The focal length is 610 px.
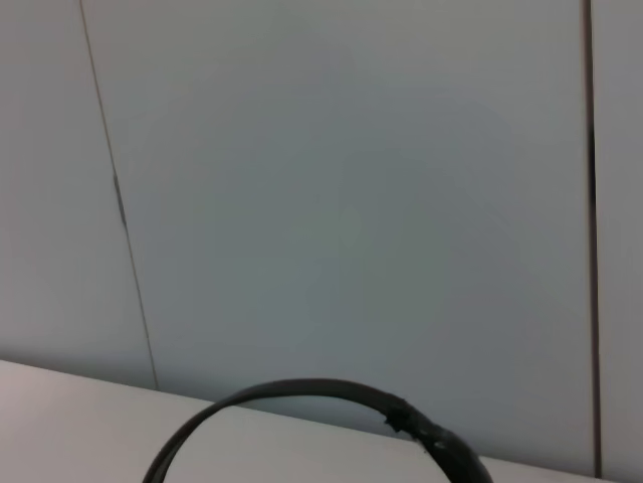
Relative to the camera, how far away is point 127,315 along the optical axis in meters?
0.603

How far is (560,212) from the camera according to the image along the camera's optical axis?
0.363m

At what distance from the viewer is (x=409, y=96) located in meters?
0.391

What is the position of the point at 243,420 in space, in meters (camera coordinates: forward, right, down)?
(0.506, -0.070, 0.147)

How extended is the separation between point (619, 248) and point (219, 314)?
1.075ft

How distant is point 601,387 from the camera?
0.379 m

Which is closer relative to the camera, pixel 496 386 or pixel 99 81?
pixel 496 386

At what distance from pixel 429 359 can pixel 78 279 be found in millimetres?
379

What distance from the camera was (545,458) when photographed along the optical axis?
41.2 centimetres

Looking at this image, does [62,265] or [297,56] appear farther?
[62,265]

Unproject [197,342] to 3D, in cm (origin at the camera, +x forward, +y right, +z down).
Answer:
(56.3, -12.1, 9.2)

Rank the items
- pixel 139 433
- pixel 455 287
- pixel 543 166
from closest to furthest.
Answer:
1. pixel 543 166
2. pixel 455 287
3. pixel 139 433

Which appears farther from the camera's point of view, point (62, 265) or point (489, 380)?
point (62, 265)

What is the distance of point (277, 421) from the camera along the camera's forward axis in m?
0.499

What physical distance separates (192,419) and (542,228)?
30.9cm

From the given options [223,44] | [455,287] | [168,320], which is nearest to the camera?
[455,287]

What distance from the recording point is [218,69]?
1.523 ft

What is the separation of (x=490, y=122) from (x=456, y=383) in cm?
18.4

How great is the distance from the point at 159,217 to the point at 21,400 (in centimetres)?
23.4

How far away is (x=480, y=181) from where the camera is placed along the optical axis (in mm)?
382

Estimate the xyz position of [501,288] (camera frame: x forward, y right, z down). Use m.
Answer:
(0.395, 0.112, 0.029)

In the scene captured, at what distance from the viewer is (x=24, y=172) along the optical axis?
0.618m

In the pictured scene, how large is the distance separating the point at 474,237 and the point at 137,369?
15.26 inches
